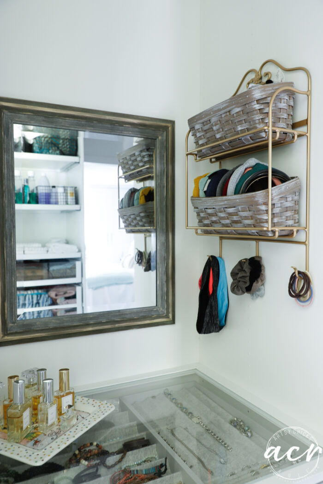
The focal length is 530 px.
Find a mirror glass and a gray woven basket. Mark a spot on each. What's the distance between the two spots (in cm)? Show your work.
Mirror glass: pixel (84, 221), depth ≈ 163.8 cm
Gray woven basket: pixel (242, 118), depth ≈ 134.3 cm
Difference in the image plane ≈ 51.1 cm
Depth difference = 163.8 − 134.3 = 29.5 cm
Straight-line distance = √(difference in the image plane² + depth difference²) = √(51.1² + 29.5²) = 59.0 cm
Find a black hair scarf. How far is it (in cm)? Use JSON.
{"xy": [208, 299], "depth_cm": 164.5}
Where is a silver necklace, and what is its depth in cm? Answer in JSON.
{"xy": [195, 418], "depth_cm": 142.9}
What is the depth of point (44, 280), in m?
1.589
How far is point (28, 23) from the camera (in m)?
1.538
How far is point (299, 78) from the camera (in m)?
1.356
